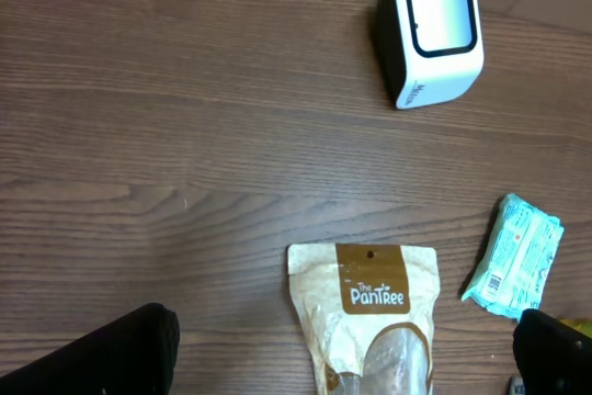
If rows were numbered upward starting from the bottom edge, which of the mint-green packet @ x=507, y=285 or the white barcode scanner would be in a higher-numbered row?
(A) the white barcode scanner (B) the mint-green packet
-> A
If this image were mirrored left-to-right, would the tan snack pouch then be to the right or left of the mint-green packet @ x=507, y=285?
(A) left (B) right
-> B
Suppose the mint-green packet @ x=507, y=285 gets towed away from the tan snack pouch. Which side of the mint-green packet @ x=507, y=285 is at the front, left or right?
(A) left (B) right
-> B
